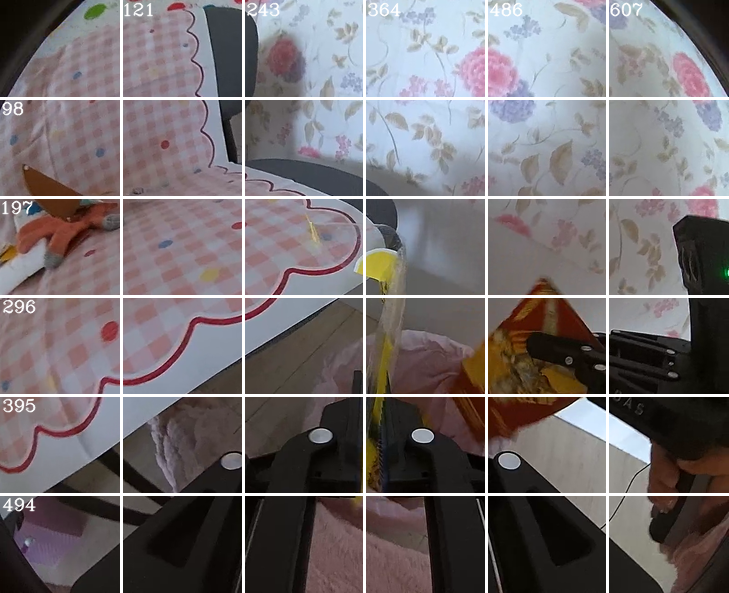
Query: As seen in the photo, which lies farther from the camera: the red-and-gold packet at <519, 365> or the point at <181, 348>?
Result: red-and-gold packet at <519, 365>
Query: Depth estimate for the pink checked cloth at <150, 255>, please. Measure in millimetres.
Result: 185
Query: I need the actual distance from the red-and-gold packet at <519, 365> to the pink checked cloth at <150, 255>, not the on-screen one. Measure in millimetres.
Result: 319
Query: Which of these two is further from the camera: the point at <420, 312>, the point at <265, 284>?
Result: point at <420, 312>
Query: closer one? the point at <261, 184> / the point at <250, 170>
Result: point at <261, 184>
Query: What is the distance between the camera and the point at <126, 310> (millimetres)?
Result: 139
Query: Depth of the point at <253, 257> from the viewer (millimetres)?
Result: 199
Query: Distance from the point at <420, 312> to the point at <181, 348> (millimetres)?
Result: 627
